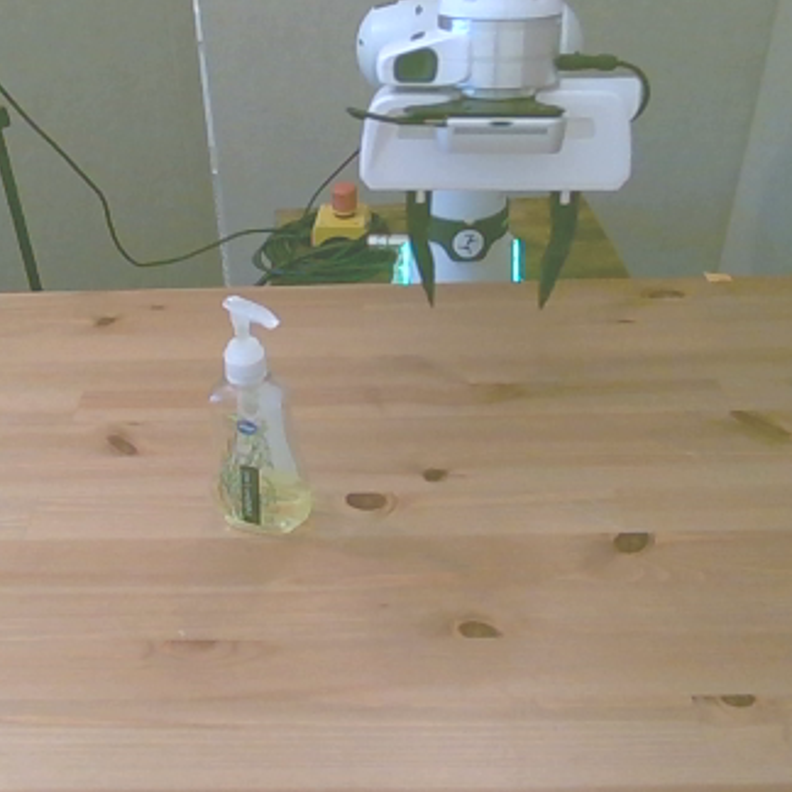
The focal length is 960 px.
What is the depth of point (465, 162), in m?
0.70
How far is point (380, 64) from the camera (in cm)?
66.9
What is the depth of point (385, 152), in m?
0.71
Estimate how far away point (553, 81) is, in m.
0.67
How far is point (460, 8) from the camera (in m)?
0.64
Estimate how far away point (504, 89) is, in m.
0.65
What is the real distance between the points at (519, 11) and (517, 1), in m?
0.006
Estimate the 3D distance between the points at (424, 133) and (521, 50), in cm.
9.3
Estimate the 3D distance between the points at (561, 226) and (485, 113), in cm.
10.5
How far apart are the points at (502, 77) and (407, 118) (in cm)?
7.8
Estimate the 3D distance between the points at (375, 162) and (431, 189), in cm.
4.9
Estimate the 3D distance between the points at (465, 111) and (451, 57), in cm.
4.6
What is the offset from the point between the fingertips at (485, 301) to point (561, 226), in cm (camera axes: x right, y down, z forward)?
4.9, -5.4, -4.6
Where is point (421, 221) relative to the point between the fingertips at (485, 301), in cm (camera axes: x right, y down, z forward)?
-5.4, -6.0, -3.5
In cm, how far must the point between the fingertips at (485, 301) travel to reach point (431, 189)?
10.5
